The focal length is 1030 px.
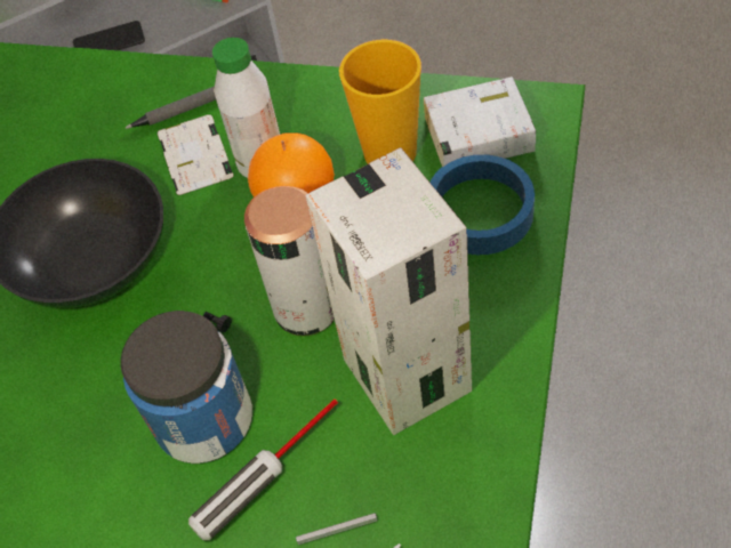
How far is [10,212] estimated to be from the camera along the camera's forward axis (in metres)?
0.895

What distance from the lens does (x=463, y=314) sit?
699 mm

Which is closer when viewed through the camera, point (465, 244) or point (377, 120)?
point (465, 244)

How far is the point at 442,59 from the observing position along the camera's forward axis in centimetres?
228.5

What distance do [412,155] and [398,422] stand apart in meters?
0.271

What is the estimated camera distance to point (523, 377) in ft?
2.609

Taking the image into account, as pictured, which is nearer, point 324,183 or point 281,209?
point 281,209

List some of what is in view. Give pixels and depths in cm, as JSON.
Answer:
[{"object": "screwdriver", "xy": [243, 486], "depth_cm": 74.2}, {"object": "bowl", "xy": [79, 232], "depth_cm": 92.0}, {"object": "bottle", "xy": [242, 101], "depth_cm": 86.0}]

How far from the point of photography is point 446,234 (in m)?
0.621

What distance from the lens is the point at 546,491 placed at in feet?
5.524

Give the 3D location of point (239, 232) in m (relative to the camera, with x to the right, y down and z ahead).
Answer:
(-0.111, -0.037, 0.907)

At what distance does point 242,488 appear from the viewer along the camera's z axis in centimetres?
74.2

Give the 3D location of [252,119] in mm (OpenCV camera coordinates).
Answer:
(-96, -132, 878)

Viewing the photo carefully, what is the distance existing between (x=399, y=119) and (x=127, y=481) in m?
0.366

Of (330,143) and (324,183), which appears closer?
(324,183)

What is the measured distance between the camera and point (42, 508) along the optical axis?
773 mm

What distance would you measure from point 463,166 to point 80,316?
35.3cm

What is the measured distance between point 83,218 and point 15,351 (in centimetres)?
13.8
